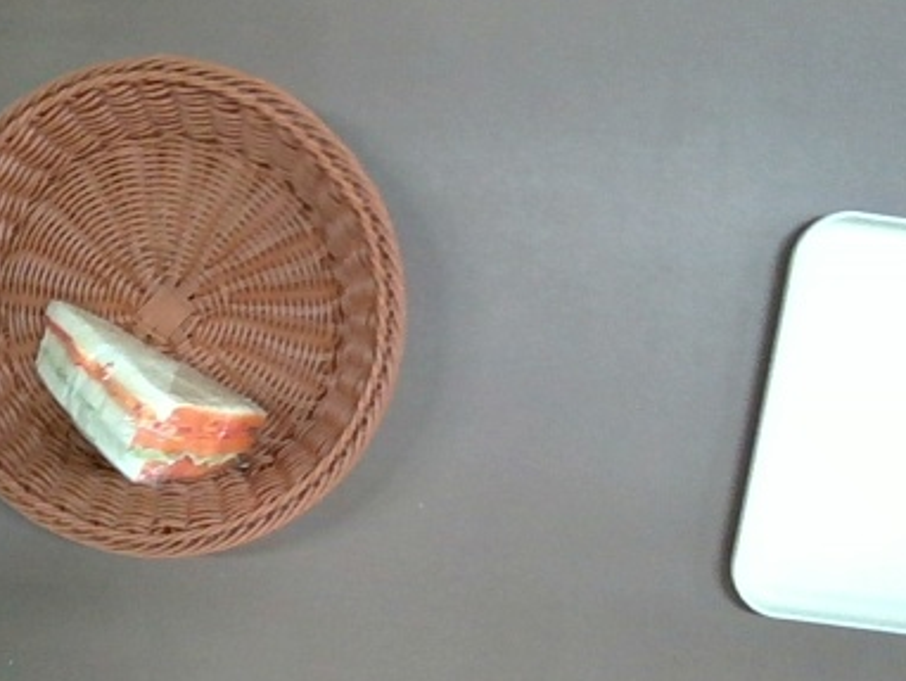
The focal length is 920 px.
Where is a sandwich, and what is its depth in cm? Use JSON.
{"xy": [148, 395], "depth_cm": 48.3}
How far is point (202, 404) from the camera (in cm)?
50.2
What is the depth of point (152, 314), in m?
0.579
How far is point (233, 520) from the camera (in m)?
0.554
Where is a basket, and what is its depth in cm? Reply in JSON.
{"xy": [264, 188], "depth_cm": 56.8}
